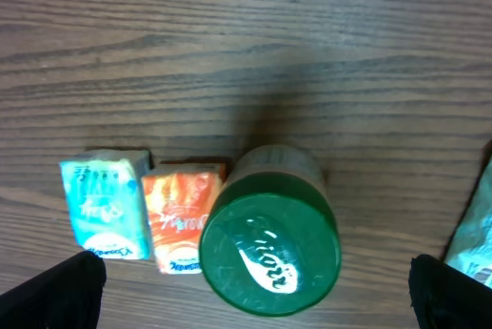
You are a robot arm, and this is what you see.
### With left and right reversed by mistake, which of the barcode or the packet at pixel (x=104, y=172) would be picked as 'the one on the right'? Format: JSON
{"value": "the packet"}

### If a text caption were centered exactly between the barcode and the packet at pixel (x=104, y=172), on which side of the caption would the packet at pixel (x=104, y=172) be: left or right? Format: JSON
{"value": "left"}

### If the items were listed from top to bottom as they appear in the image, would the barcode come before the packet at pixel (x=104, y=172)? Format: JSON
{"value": "no"}

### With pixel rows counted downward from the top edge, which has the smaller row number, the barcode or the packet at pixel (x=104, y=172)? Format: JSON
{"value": "the packet"}

